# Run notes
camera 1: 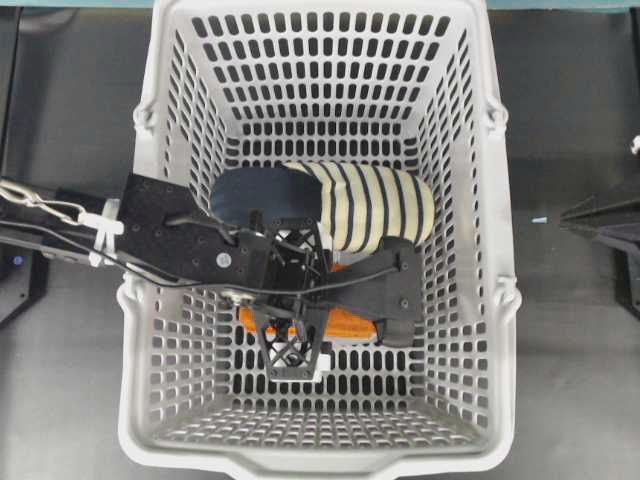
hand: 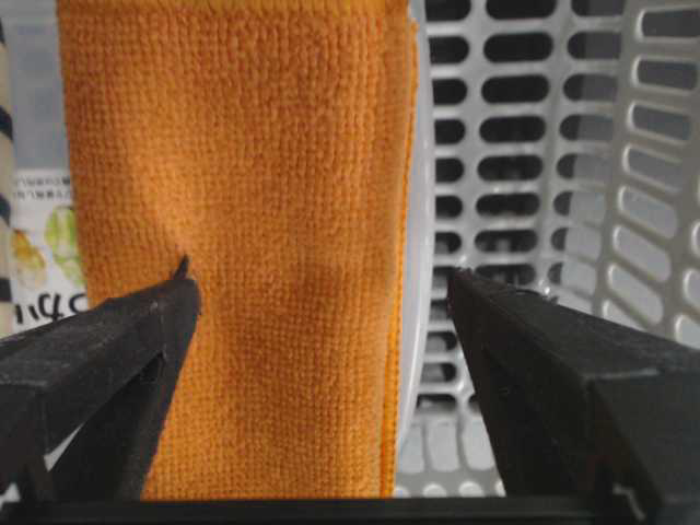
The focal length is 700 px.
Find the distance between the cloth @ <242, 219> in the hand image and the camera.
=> Around 0.150 metres.
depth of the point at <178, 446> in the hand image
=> Around 0.174 metres.
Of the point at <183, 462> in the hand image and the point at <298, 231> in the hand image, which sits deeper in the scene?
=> The point at <183, 462> in the hand image.
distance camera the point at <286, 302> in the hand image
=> Around 0.153 metres.
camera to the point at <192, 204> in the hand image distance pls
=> Around 0.149 metres.
